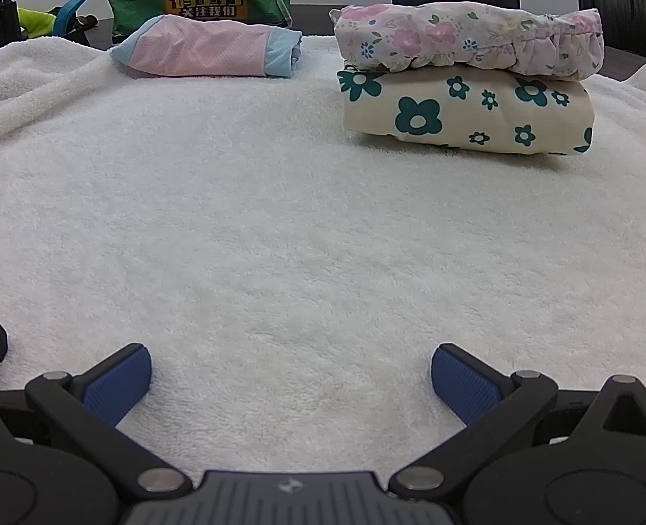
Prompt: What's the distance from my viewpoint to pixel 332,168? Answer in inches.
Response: 10.0

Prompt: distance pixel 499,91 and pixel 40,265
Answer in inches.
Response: 10.9

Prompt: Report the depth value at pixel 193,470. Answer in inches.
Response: 4.6

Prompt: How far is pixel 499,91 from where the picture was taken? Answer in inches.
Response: 9.7

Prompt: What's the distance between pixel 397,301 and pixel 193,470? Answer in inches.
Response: 3.9

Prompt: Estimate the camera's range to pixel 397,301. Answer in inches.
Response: 6.9

